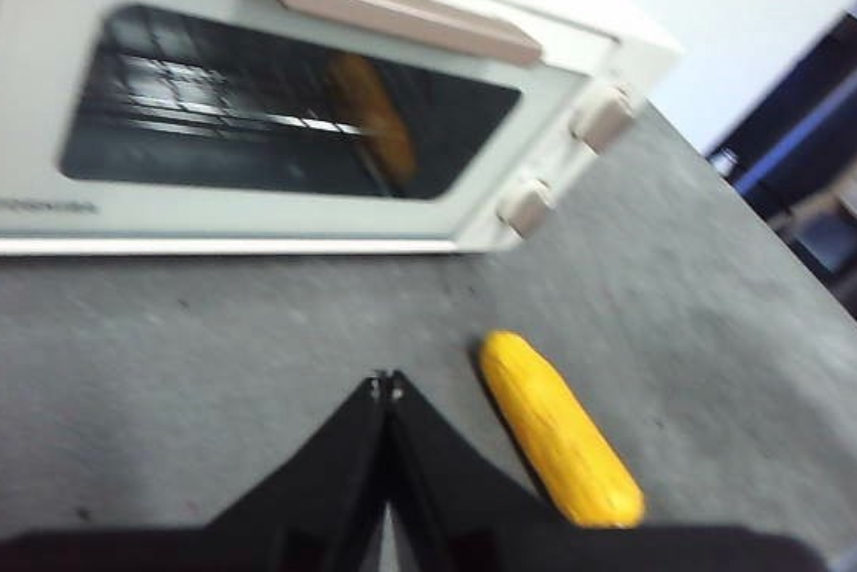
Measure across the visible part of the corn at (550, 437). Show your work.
Real size: about 4.4 cm
Endpoints: (522, 458), (586, 413)
Size in the image = sqrt((586 - 522)^2 + (458 - 413)^2) = 78 px
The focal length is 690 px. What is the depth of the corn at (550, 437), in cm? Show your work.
Depth = focal length * real size / size in the image = 690 * 4.4 / 78 = 38.9 cm
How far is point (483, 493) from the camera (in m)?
0.085
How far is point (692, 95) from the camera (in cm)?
142.3
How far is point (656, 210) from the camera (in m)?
0.773
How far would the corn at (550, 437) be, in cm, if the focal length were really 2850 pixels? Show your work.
Depth = focal length * real size / size in the image = 2850 * 4.4 / 78 = 160.8 cm
